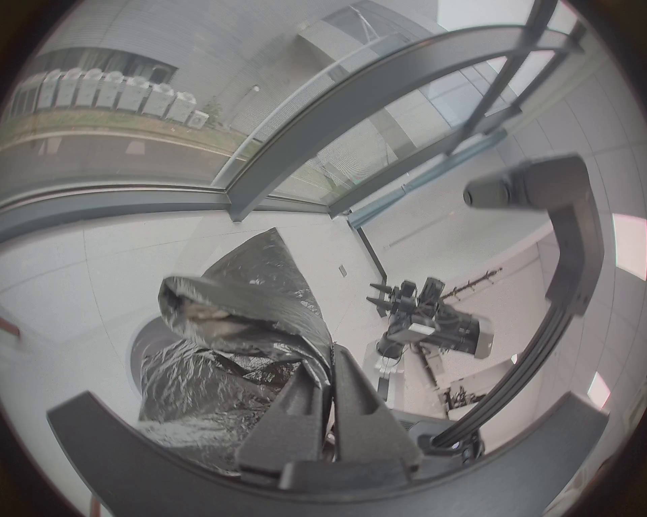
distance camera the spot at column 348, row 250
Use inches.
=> 84.6 in
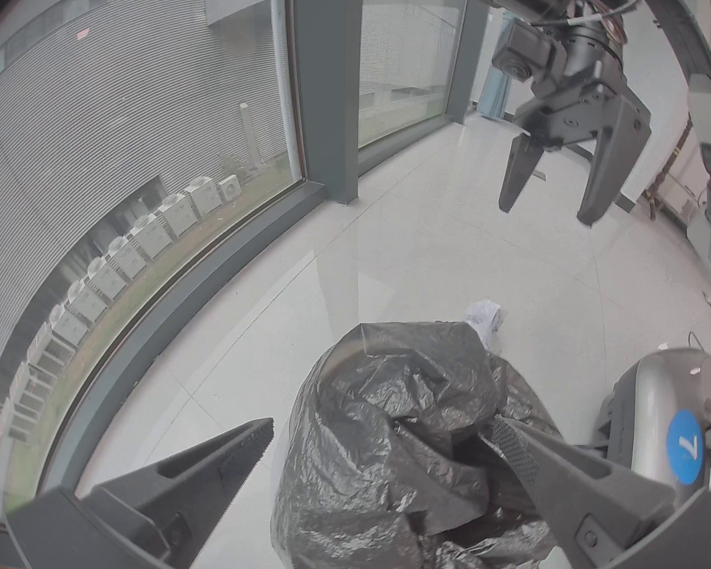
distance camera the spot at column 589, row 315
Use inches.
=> 17.9 in
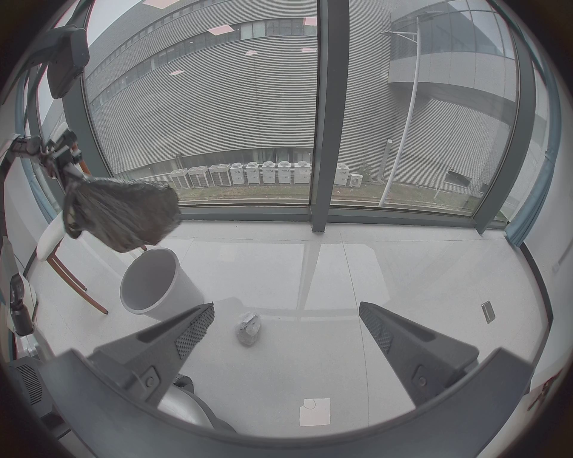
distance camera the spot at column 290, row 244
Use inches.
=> 28.5 in
